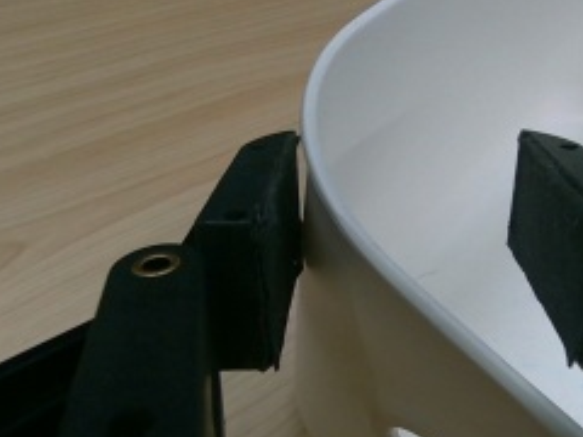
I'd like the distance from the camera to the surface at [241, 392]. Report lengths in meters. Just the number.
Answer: 0.202
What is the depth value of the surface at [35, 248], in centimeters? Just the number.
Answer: 23.2
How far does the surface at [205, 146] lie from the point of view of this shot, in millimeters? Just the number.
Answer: 264
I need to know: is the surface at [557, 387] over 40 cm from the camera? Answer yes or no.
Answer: No
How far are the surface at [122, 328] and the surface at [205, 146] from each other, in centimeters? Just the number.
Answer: 20.5
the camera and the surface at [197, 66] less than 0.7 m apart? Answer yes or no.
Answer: Yes
